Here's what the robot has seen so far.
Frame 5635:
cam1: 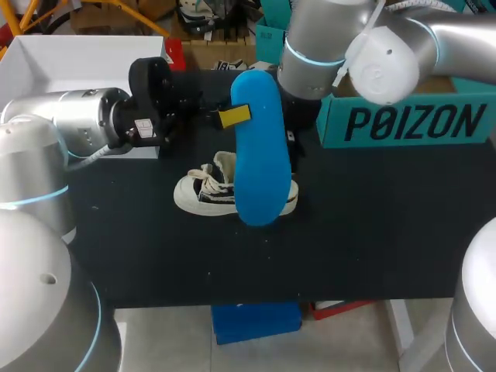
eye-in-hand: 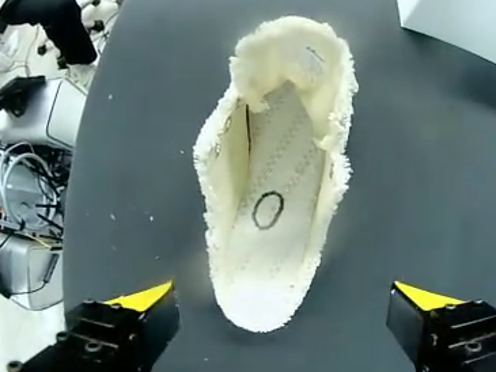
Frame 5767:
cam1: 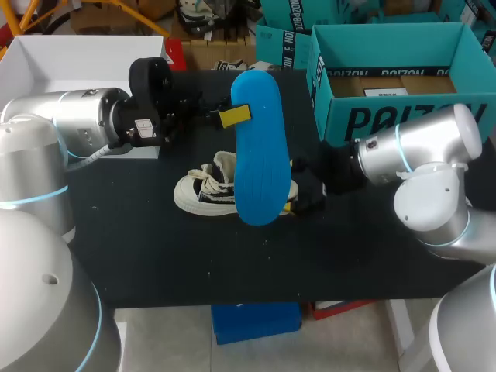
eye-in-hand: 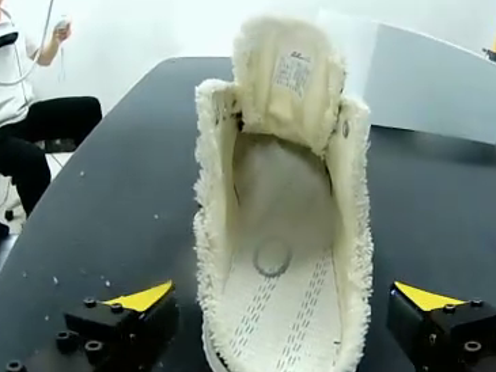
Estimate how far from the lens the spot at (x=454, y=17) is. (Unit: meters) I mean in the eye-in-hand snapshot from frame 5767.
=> 1.126 metres
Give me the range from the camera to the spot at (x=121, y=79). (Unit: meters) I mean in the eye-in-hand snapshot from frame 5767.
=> 1.467 metres
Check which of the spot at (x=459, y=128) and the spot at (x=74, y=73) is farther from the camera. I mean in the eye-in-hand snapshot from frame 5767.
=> the spot at (x=74, y=73)
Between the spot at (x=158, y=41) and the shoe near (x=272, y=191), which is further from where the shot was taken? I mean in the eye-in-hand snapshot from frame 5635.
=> the spot at (x=158, y=41)
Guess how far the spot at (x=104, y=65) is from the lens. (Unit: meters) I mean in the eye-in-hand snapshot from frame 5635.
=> 0.276 metres
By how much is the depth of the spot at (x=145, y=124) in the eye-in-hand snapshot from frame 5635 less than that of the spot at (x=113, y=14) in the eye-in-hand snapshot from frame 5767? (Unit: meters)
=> 0.965 metres
